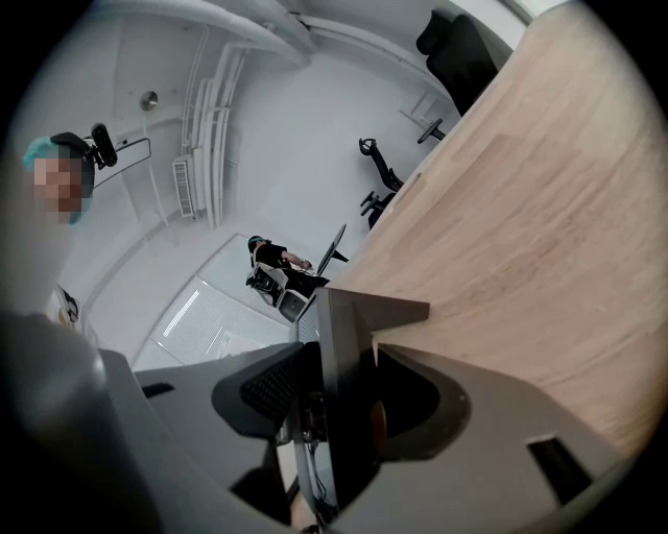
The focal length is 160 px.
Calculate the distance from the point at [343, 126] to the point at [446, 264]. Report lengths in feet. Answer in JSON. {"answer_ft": 6.8}
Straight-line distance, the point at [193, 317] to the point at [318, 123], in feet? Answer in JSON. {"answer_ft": 9.7}
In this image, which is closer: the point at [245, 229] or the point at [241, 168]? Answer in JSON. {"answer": "point at [241, 168]"}
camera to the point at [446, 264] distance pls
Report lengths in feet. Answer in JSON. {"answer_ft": 0.5}
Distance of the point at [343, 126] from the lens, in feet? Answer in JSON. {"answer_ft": 4.8}
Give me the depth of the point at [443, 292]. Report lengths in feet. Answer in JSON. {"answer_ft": 0.4}
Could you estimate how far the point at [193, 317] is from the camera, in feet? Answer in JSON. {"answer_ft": 5.5}
